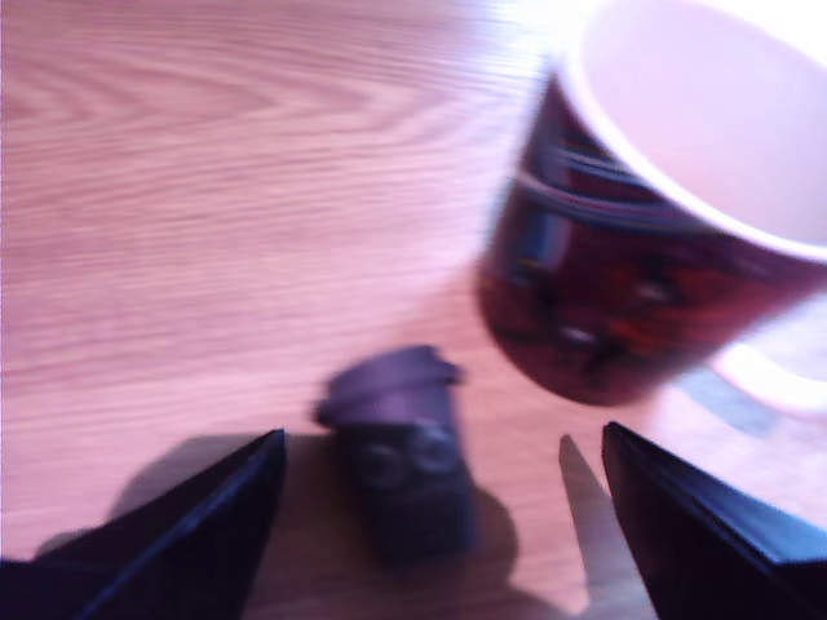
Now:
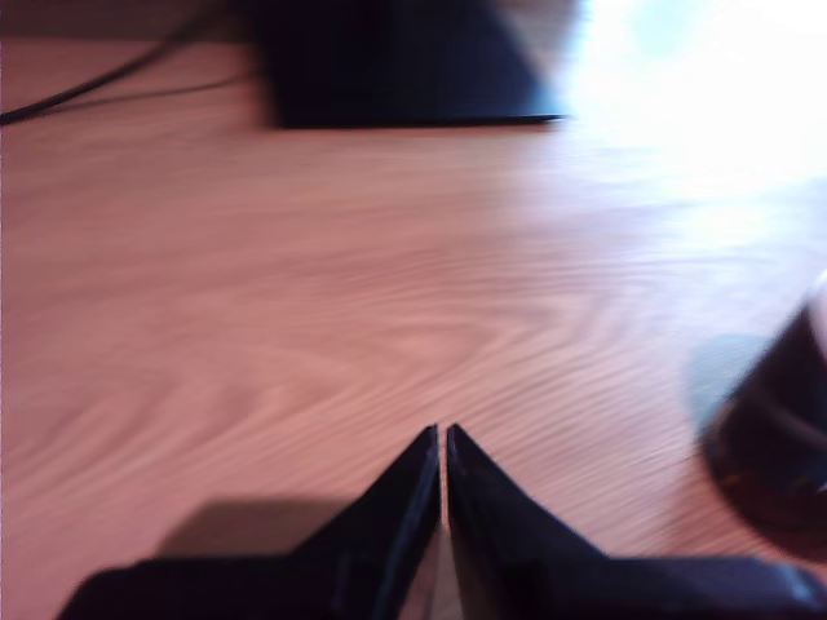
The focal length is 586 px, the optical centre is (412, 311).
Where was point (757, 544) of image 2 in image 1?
[506, 369]
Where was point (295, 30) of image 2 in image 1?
out of view
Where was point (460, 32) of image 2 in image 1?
out of view
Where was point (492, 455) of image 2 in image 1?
[200, 216]
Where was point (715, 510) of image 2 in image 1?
[465, 324]
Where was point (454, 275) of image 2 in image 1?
[249, 38]
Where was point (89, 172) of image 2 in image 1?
out of view
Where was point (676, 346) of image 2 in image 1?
[502, 159]
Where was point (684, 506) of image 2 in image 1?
[427, 313]
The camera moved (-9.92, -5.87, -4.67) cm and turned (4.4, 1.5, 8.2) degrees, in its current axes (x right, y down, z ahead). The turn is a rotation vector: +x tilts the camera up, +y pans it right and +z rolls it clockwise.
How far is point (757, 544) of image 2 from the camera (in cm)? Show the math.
Same point in image 1: (506, 369)
Lens distortion: small
With the camera's turn undone = (506, 369) rotated by (-4.4, -1.5, -8.2) degrees = (502, 401)
Parallax in x = 502 - 757 = -255 px
Pixels from centre = 502 - 412 = 90 px
Depth = (focal length * move right - pixels from centre * move ahead) / parallax = (586 * (-9.92) - 90 * (-4.67)) / (-255) = (-5813.12 - (-420.3)) / (-255) = -5392.82 / (-255) = 21.1 cm
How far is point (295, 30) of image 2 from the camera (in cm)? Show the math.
Same point in image 1: out of view, so can't triangulate
Estimated depth ≈ 37.2 cm
